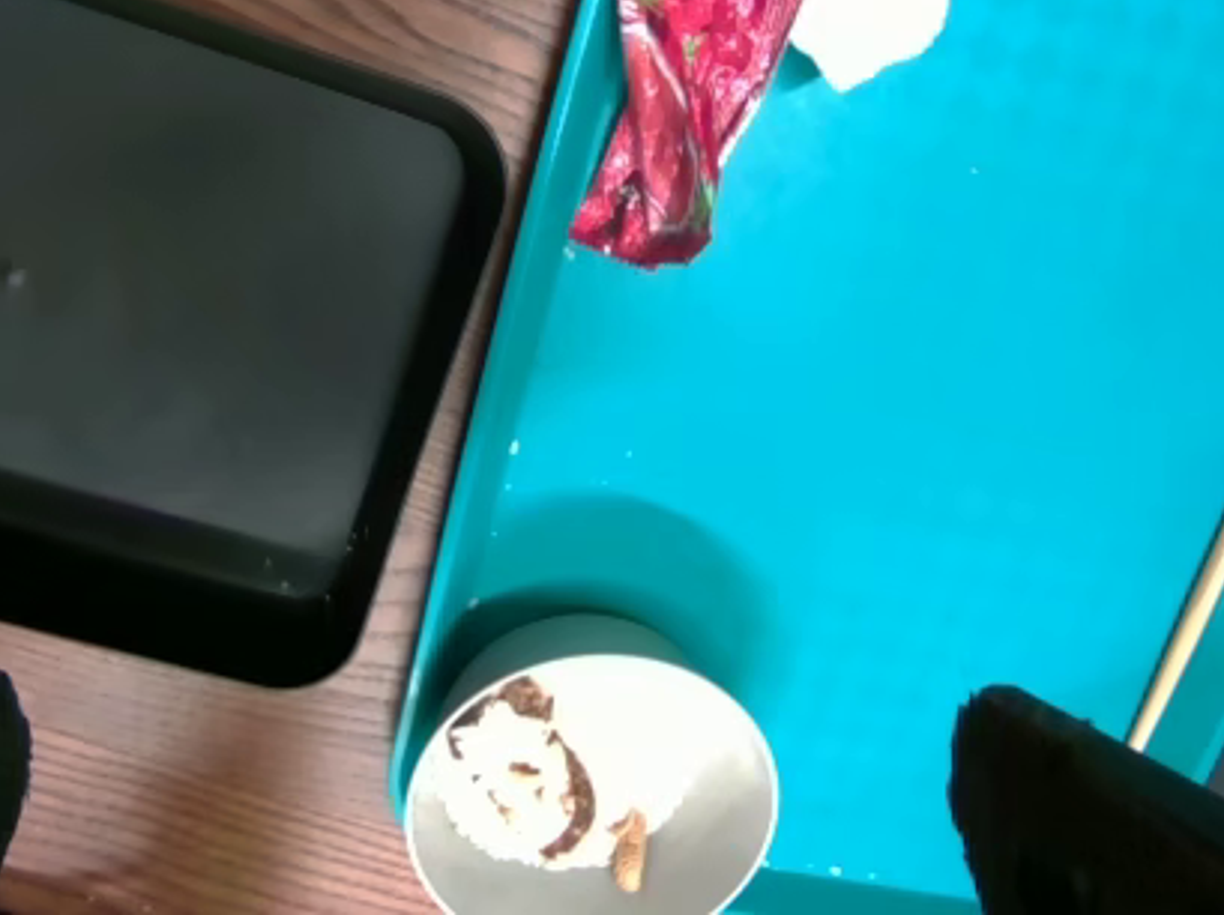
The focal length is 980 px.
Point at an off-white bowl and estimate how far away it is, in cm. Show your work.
Pixel: (594, 656)
Edges: (417, 765), (773, 765)
Size in pixels = 773 - 417 = 356 px
Actual size ≈ 11.9 cm
Distance from the camera = focal length × actual size / size in pixels = 980 × 11.9 / 356 = 32.8 cm
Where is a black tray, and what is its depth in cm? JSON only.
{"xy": [7, 252], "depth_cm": 29.5}
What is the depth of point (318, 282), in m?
0.304
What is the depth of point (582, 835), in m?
0.338
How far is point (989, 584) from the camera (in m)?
0.352
